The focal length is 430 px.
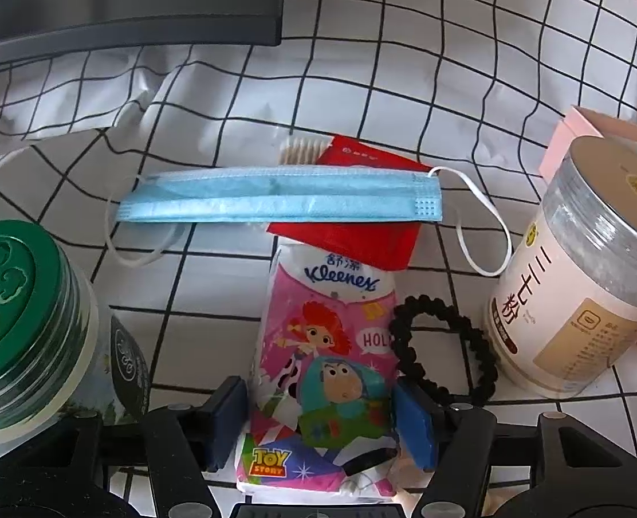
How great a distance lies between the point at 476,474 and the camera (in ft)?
0.223

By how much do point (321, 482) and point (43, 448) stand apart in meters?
0.083

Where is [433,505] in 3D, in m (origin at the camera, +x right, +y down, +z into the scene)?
(0.020, 0.041, 0.061)

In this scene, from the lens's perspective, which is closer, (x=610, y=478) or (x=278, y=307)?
(x=610, y=478)

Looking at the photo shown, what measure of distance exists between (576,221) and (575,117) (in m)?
0.197

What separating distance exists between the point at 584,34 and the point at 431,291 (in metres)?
0.290

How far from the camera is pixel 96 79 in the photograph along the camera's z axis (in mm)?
277

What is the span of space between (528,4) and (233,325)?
0.345 metres

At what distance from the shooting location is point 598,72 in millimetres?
299

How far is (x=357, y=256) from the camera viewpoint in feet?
0.619

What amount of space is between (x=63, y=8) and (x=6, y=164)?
0.101 m

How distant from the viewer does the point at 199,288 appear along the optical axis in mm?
207

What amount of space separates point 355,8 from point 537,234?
0.753ft

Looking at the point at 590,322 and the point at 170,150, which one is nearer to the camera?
the point at 590,322

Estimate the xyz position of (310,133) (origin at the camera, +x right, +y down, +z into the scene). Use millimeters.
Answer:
(-5, -87, 287)

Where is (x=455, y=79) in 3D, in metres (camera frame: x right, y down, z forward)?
(0.103, -0.137, 0.291)

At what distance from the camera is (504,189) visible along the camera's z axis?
0.300 m

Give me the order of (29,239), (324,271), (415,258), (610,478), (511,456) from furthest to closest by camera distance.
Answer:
(415,258) > (324,271) > (29,239) > (511,456) > (610,478)

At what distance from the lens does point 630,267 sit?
4.53 inches

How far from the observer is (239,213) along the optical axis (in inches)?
8.18

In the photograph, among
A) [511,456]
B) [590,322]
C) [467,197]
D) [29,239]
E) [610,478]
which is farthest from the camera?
[467,197]

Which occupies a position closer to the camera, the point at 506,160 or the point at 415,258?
the point at 415,258

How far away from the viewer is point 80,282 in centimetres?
11.8
